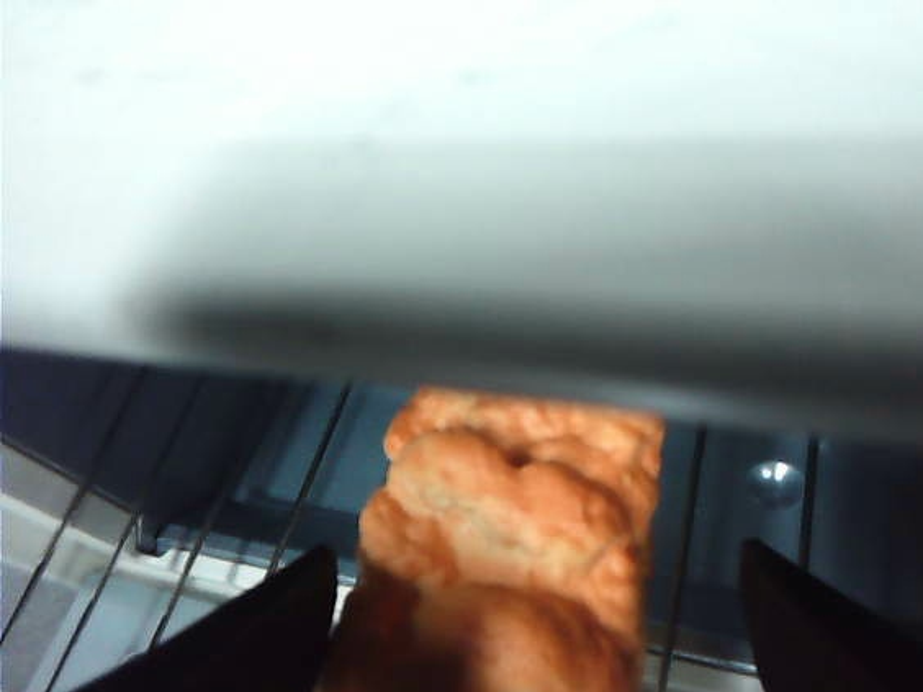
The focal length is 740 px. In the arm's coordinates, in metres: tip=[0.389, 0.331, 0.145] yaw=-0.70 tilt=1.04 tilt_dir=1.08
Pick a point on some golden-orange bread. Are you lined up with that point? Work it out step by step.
Golden-orange bread: pixel (460, 514)
Going straight down, the gripper lands at: (542, 567)
Gap right in the image: about -0.008 m
Gap up in the image: about 0.002 m
Image right, in the arm's axes = (cos(yaw), sin(yaw)) = (cos(-0.70), sin(-0.70)) = (0.765, -0.644)
Image up, in the arm's axes = (-sin(yaw), cos(yaw)) = (0.644, 0.765)
Move = gap right * image right + gap up * image up = -0.008 * (0.765, -0.644) + 0.002 * (0.644, 0.765) = (-0.005, 0.007) m
New position = tip + move = (0.389, 0.331) + (-0.005, 0.007) = (0.384, 0.338) m
Length of the move = sqrt((-0.005)^2 + 0.007^2) = 0.009 m
Lined up (within 0.02 m)? 0.009 < 0.02, so yes
